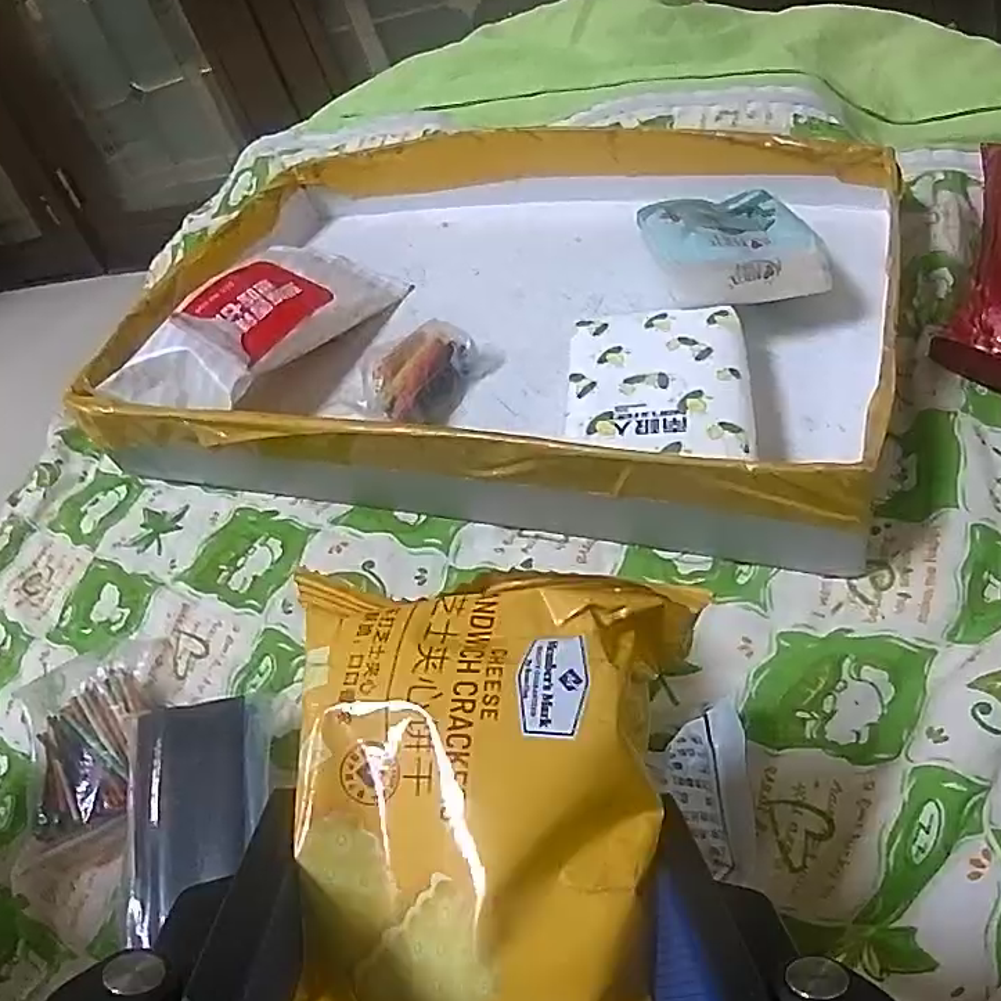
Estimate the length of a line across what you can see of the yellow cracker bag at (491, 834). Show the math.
Physical span ≈ 4.7 cm
Opposite edges: (291, 826), (659, 841)
Span in the image = √((659 - 291)² + (841 - 826)²) = 368 px
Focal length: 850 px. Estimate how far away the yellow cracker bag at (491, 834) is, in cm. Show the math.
Depth = focal length · physical span / span in the image = 850 · 4.7 / 368 = 10.9 cm
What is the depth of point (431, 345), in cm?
29.5
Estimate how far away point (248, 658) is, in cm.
25.1
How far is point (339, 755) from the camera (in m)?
0.110
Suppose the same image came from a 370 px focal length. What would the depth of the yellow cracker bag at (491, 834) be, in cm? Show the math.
Depth = focal length · physical span / span in the image = 370 · 4.7 / 368 = 4.7 cm
